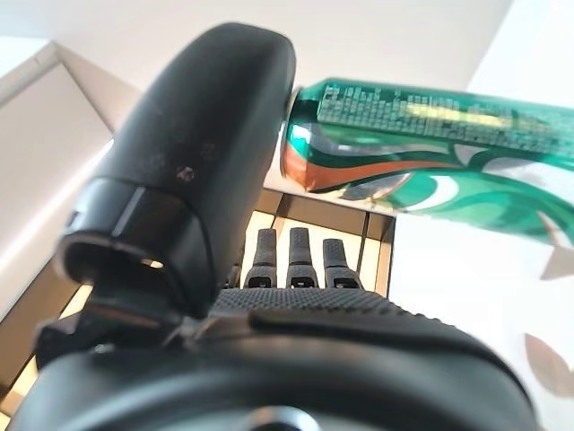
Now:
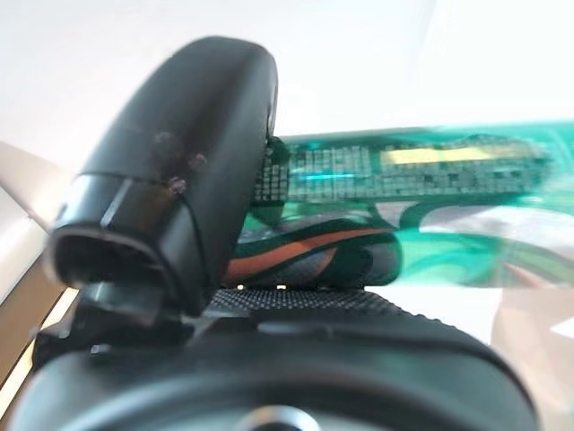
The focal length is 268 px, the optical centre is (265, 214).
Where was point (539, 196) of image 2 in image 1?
out of view
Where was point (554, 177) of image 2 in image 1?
out of view
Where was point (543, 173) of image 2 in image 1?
out of view
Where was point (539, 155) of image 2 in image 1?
out of view
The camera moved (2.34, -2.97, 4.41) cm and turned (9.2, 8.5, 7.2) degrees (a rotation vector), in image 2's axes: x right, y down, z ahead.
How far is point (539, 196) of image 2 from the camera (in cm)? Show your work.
Same point in image 1: out of view, so can't triangulate
Estimated depth ≈ 7.5 cm
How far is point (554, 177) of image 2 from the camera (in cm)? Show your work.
Same point in image 1: out of view, so can't triangulate
Estimated depth ≈ 7.6 cm
